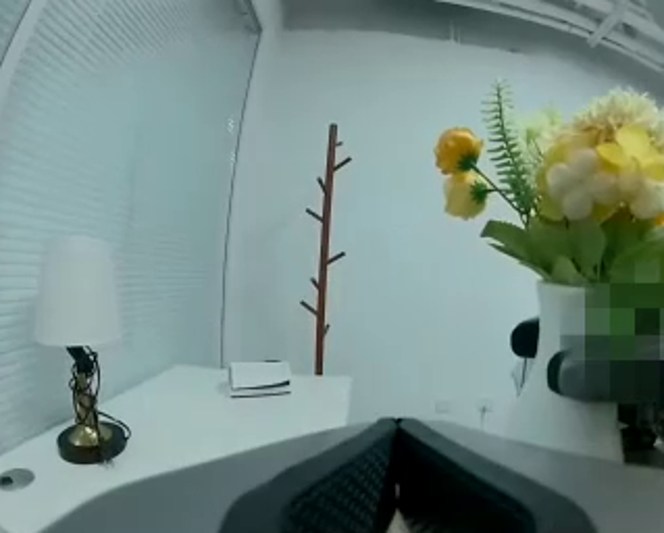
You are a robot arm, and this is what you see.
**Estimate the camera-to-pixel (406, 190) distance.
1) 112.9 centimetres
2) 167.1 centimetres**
1) 112.9 centimetres

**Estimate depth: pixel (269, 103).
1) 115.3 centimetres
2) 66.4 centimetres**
1) 115.3 centimetres

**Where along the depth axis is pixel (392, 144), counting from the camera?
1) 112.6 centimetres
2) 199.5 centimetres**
1) 112.6 centimetres

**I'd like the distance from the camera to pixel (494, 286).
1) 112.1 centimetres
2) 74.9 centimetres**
1) 112.1 centimetres

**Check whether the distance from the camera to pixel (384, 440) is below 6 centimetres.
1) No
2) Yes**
1) No

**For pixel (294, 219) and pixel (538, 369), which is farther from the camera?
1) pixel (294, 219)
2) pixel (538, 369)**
1) pixel (294, 219)

